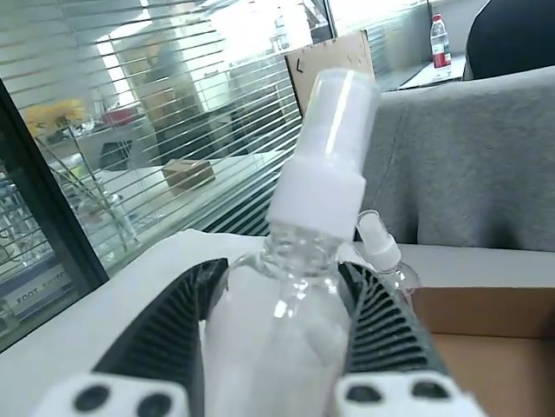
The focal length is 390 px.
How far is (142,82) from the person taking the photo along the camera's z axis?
2.892 feet

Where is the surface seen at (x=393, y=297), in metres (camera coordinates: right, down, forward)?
(0.028, 0.023, 0.101)

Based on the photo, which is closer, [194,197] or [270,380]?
[270,380]

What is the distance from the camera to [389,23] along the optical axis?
67.03 inches

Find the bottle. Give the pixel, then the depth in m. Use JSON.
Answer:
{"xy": [295, 340], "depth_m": 0.108}

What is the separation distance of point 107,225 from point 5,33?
1.280 feet

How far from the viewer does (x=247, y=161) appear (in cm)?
112.1

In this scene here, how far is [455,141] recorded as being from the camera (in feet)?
1.309

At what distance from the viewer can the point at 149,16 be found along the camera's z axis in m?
0.889

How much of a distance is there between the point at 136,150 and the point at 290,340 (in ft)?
2.795

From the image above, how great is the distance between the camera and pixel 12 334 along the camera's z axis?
0.655 m

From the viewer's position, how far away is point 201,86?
1.002 meters

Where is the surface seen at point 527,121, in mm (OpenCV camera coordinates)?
(219, -79, 354)

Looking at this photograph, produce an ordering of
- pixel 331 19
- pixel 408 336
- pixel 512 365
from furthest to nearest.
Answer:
pixel 331 19 → pixel 512 365 → pixel 408 336

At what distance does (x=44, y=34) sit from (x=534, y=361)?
2.924ft

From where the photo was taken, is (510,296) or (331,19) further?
(331,19)

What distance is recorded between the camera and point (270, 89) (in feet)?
3.901

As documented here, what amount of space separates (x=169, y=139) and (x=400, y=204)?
631 millimetres
